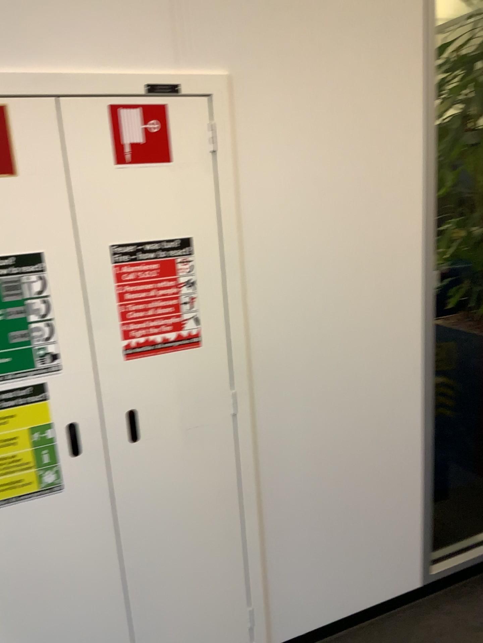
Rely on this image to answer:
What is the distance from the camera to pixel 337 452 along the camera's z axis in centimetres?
163

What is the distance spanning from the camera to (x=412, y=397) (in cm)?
170

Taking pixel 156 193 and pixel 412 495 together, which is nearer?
pixel 156 193

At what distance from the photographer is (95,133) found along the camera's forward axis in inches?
47.0

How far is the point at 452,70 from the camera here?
96.0 inches

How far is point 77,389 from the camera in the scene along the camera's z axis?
128 cm

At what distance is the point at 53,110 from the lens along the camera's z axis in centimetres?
115

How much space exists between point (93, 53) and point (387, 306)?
1.03 metres

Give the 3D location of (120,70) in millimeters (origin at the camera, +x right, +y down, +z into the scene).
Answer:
(-267, -546, 1200)

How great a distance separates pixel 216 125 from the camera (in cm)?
129

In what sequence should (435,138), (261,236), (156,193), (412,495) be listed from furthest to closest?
(435,138) → (412,495) → (261,236) → (156,193)

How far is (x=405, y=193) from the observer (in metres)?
1.55

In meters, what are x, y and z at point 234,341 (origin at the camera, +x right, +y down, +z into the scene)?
(-0.02, 0.07, 1.42)

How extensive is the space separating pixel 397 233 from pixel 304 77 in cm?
51

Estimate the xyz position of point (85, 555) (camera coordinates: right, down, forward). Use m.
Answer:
(-0.40, 0.62, 1.37)

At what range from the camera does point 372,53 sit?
4.68 ft

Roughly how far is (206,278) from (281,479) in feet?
2.12

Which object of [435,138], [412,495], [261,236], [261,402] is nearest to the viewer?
[261,236]

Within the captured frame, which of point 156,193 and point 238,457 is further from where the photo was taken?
point 238,457

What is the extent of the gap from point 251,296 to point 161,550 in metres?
0.73

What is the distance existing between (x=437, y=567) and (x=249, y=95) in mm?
1713

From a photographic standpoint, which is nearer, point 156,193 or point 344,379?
point 156,193

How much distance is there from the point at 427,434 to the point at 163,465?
35.3 inches
